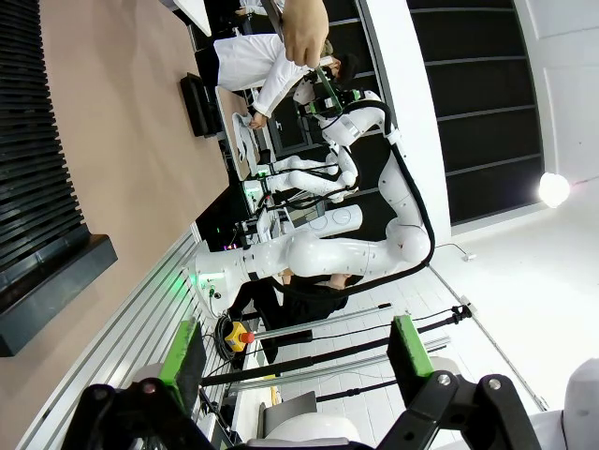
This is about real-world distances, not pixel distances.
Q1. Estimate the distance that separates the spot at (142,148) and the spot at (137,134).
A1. 2.7 centimetres

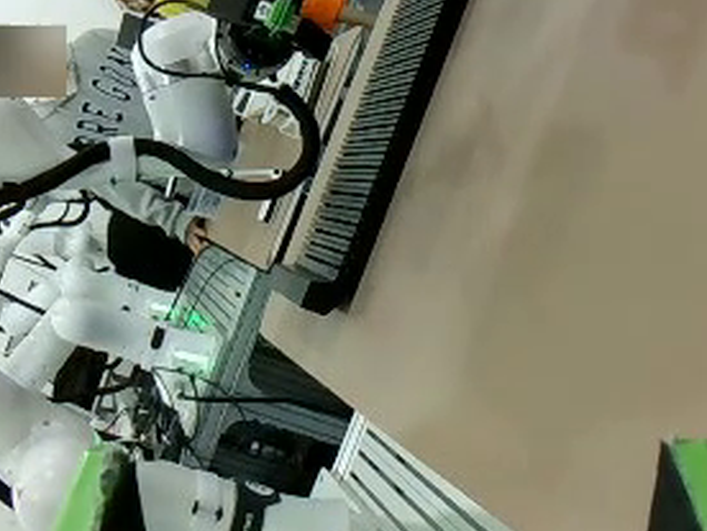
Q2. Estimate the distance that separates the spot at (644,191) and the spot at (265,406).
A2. 165.2 centimetres

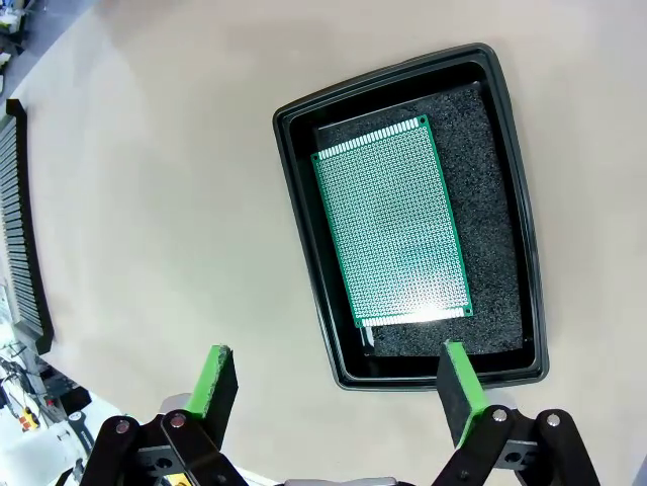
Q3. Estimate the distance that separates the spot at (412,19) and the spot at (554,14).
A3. 9.2 centimetres

